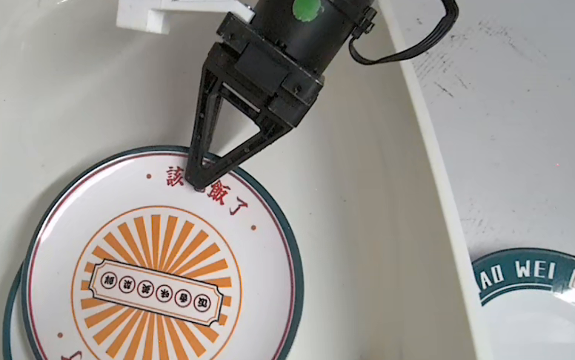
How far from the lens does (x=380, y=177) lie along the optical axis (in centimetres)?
38.3

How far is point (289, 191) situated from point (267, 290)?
9.9 cm

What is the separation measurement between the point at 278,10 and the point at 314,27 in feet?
0.073

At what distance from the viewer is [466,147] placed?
1.555 ft

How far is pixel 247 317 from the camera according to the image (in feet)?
1.049

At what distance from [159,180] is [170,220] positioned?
0.096ft

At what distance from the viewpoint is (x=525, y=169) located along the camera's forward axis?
473 millimetres

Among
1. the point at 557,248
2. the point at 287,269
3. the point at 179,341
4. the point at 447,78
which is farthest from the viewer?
the point at 447,78

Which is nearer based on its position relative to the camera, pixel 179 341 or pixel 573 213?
pixel 179 341

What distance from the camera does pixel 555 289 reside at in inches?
16.04

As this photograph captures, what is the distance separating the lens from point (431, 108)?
0.490m

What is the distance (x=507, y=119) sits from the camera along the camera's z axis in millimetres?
500

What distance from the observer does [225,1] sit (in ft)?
1.038

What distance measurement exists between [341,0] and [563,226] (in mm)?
264

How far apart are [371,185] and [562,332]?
15.7 cm

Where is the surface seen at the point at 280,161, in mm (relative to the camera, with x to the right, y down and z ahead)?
(-10, -13, 423)

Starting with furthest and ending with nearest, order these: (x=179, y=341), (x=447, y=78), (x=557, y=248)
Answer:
(x=447, y=78), (x=557, y=248), (x=179, y=341)

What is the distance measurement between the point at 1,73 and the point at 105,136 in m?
0.106

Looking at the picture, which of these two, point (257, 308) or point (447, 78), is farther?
point (447, 78)

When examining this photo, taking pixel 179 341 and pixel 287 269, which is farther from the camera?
pixel 287 269

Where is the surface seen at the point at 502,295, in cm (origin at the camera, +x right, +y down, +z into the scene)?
(14.4, 7.8, 39.5)

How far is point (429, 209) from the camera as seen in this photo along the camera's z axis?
0.326m

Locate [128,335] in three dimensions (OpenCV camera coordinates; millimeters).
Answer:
(-101, 92, 297)
